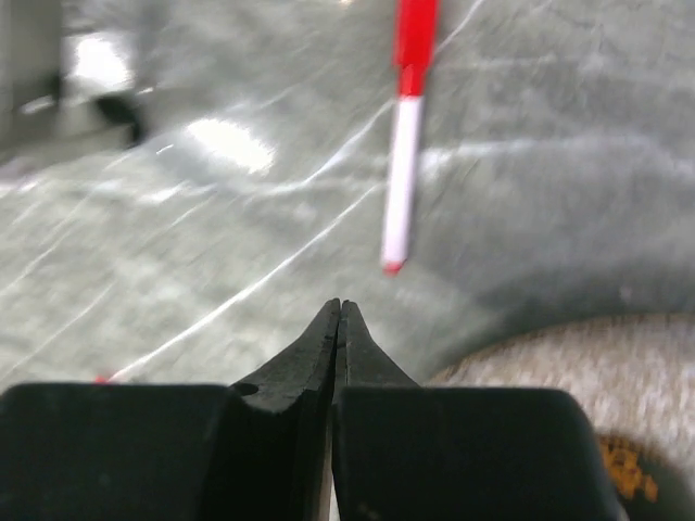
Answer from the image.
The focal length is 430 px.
[request] The spot at pixel x=122, y=339 to the red-capped pen at x=400, y=163, how far? Give it in centimetres. Leave out the unit.
[reply] 18.1
[request] Where along the depth axis is the red-capped pen at x=400, y=163, counting from the camera? Give it in centimetres. Leave out the unit.
[reply] 16.8
[request] the spot at pixel x=361, y=189 further than 9.7 centimeters from cam
[reply] yes
[request] Which one's further back, the spot at pixel x=325, y=238 or the spot at pixel x=106, y=335?
[reply] spot at pixel x=106, y=335
[request] Compare the spot at pixel x=649, y=160 with the spot at pixel x=122, y=339: which one is closer to the camera?
[reply] spot at pixel x=649, y=160
[request] How far away does the spot at pixel x=580, y=228 sit from the point where this was shot? Give it in centimetres. Leave out the unit.
[reply] 17.1
[request] How far does the camera sit from the spot at pixel x=399, y=249? Give it in centimetres. Leave out the unit.
[reply] 18.4
